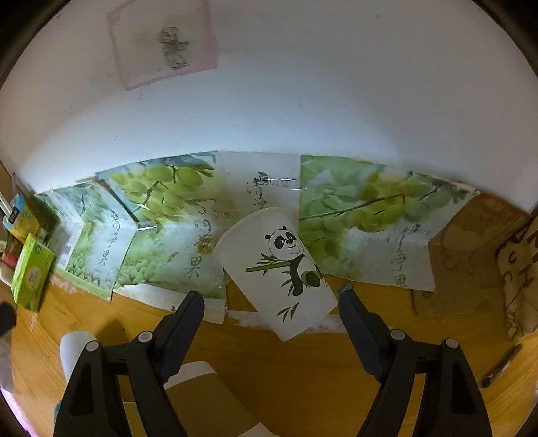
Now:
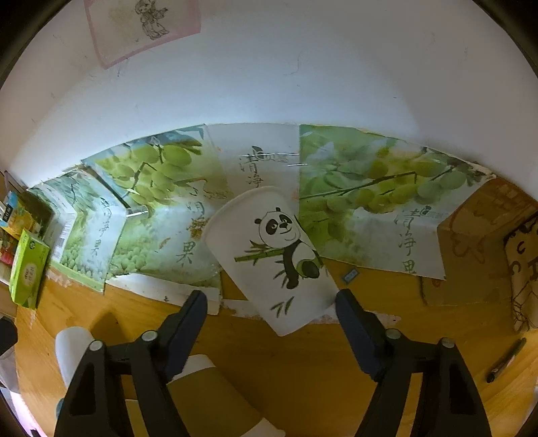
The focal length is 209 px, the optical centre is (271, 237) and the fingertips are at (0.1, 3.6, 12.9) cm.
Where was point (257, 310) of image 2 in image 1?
[262, 318]
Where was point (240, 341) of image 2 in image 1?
[242, 348]
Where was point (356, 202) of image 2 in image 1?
[350, 222]
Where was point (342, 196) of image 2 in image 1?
[337, 216]
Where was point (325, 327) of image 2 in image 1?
[322, 336]
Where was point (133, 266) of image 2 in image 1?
[141, 277]
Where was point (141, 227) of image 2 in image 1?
[149, 240]
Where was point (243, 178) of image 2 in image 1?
[249, 200]
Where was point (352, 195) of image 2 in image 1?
[347, 215]
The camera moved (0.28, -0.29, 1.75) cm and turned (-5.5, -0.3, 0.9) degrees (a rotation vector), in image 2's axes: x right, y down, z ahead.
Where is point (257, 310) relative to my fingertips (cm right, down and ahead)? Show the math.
Match in image 1: (262, 318)
Lens distortion: too large to triangulate
Depth ≈ 12.0 cm
Right of the camera ≈ -0.8 cm
Down from the camera ≈ 4.4 cm
From the fingertips = (right, down, depth) - fingertips = (-0.8, 4.4, 12.0) - (0.1, 3.6, 12.9) = (-0.9, 0.8, -0.9) cm
Between the fingers? yes
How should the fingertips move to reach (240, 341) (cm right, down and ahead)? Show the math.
Match in image 1: (242, 348)
Lens distortion: too large to triangulate
Depth ≈ 15.3 cm
Right of the camera ≈ -2.4 cm
Down from the camera ≈ 8.4 cm
From the fingertips = (right, down, depth) - fingertips = (-2.4, 8.4, 15.3) - (0.1, 3.6, 12.9) = (-2.5, 4.8, 2.4) cm
Between the fingers? no
